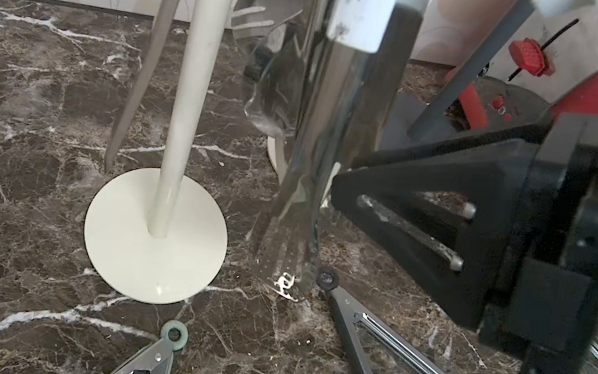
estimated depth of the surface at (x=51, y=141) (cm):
39.1
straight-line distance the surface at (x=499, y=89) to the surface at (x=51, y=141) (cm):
53.6
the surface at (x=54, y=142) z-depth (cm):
39.1
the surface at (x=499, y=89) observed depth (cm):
60.1
